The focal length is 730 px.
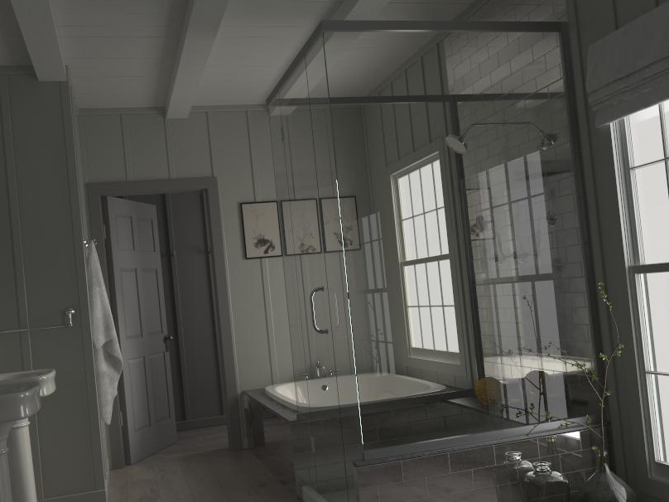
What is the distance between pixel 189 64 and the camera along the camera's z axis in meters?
4.58

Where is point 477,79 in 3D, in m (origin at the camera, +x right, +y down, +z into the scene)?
(0.66, -0.79, 3.40)

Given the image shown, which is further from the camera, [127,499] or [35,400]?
[127,499]

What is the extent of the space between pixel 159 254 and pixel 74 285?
74.2 inches

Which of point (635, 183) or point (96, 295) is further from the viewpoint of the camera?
point (96, 295)

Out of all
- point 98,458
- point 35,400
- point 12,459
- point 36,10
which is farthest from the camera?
point 98,458

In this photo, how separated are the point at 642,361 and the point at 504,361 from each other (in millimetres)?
577

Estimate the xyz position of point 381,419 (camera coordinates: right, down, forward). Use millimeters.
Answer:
(201, 727, 3140)

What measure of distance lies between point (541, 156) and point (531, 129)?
0.44 feet

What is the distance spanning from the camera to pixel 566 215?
11.4 ft

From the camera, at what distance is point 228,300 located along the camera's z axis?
5.84 meters

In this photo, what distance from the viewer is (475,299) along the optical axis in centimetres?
331

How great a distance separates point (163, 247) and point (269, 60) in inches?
106

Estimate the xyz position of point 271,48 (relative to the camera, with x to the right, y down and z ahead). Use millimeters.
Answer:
(-402, -1302, 4746)

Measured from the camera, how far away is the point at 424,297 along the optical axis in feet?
10.6

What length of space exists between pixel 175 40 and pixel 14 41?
91cm

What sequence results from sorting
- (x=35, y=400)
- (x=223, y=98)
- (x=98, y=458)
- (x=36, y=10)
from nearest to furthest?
(x=35, y=400)
(x=36, y=10)
(x=98, y=458)
(x=223, y=98)

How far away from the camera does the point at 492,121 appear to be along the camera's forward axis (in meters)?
3.41

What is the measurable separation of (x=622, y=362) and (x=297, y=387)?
1.77m

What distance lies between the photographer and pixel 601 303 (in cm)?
339

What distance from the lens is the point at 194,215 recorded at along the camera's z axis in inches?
281

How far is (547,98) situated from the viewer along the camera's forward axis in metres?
3.50

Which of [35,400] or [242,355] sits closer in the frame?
[35,400]
